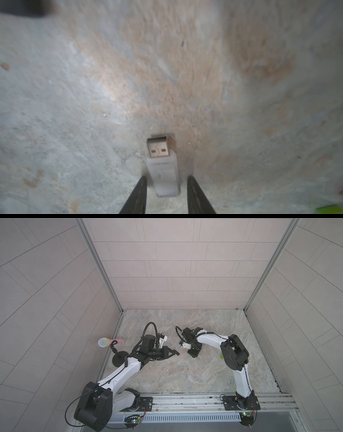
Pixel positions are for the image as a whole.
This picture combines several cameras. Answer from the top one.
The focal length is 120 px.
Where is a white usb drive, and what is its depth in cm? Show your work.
Location: (163, 172)
Opposite edges: (147, 169), (177, 165)
Size in the image = √((177 - 147)² + (169 - 165)²) = 30 px
True size ≈ 2.2 cm
Depth = focal length · true size / size in the image = 120 · 2.2 / 30 = 8.8 cm
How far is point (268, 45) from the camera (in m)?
0.052
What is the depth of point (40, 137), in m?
0.079
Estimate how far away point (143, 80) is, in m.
0.060
